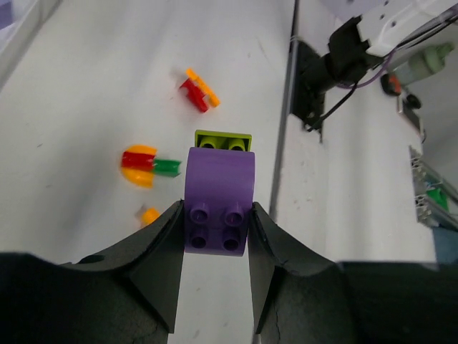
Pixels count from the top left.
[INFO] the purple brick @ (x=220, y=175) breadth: 3.1 centimeters
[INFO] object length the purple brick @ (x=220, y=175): 5.3 centimeters
